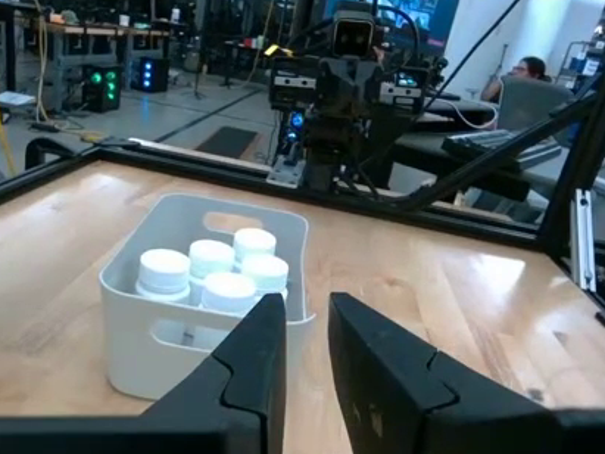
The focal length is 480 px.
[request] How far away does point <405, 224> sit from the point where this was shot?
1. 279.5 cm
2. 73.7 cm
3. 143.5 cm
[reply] 2
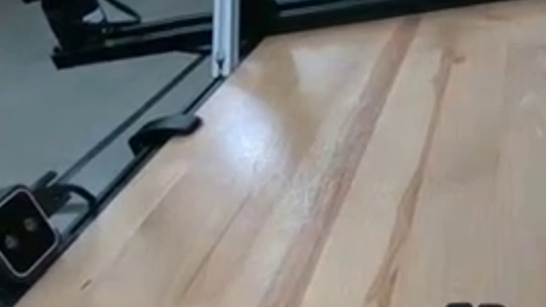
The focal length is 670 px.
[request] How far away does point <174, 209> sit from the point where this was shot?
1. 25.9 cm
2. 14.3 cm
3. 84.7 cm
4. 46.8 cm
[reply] 4
